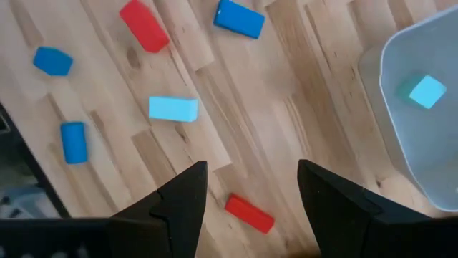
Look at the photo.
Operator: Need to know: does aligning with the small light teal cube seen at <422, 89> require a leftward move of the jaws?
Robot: no
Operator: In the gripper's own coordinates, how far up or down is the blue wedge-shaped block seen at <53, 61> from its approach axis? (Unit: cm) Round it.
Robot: It's 3 cm up.
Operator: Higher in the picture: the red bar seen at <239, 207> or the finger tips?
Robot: In the picture, the finger tips appear higher than the red bar seen at <239, 207>.
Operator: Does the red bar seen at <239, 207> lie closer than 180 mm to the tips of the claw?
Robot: no
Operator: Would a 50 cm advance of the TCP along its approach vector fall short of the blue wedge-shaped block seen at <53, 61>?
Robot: no
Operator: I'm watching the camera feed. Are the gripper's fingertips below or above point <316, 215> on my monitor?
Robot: The gripper's fingertips appear above point <316, 215> in the picture.
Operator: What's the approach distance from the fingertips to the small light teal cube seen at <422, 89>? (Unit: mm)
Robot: 169 mm in the pointing direction.
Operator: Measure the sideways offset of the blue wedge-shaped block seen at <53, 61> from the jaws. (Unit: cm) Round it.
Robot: That's 27 cm to the left.
